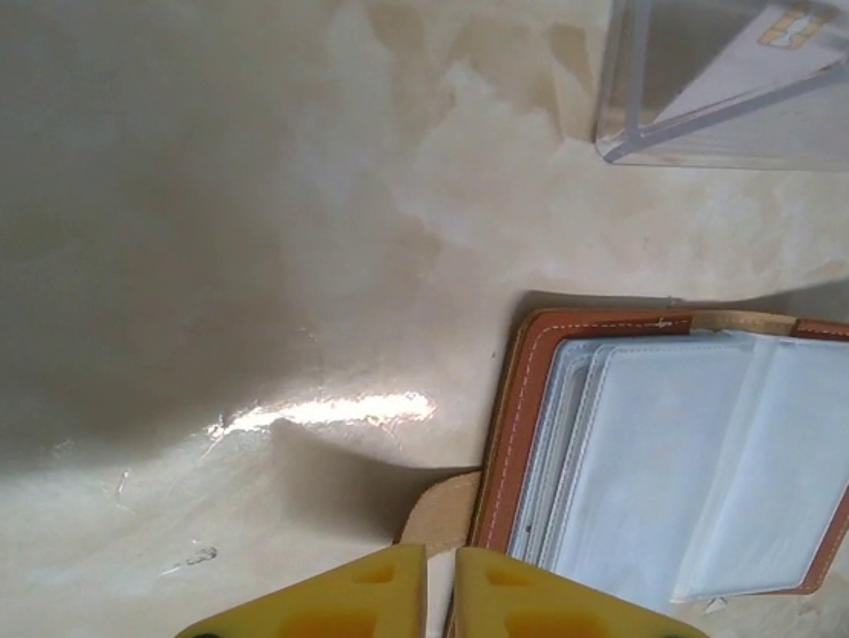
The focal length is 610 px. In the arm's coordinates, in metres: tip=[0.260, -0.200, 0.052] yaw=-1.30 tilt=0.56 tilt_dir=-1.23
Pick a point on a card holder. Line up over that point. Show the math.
Card holder: pixel (501, 427)
Where the gripper would land: (341, 454)
Error right in the picture ≈ 0.038 m
Error up in the picture ≈ -0.003 m
Picture right, in the arm's axes = (cos(yaw), sin(yaw)) = (cos(-1.30), sin(-1.30)) = (0.267, -0.964)
Picture up, in the arm's axes = (-sin(yaw), cos(yaw)) = (0.964, 0.267)
Move = error right × picture right + error up × picture up = 0.038 × (0.267, -0.964) + (-0.003) × (0.964, 0.267) = (0.007, -0.037) m
Target = tip + move = (0.260, -0.200) + (0.007, -0.037) = (0.267, -0.237) m
Distance to move = √(0.007² + (-0.037)²) = 0.038 m
Lined up before moving (within 0.02 m)? 0.038 ≥ 0.02, so no
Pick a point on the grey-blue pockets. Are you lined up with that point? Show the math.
Grey-blue pockets: pixel (724, 457)
Where the gripper would land: (341, 454)
Error right in the picture ≈ 0.114 m
Error up in the picture ≈ -0.032 m
Picture right, in the arm's axes = (cos(yaw), sin(yaw)) = (cos(-1.30), sin(-1.30)) = (0.267, -0.964)
Picture up, in the arm's axes = (-sin(yaw), cos(yaw)) = (0.964, 0.267)
Move = error right × picture right + error up × picture up = 0.114 × (0.267, -0.964) + (-0.032) × (0.964, 0.267) = (0.000, -0.118) m
Target = tip + move = (0.260, -0.200) + (0.000, -0.118) = (0.260, -0.318) m
Distance to move = √(0.000² + (-0.118)²) = 0.118 m
Lined up (within 0.02 m)? 0.118 ≥ 0.02, so no
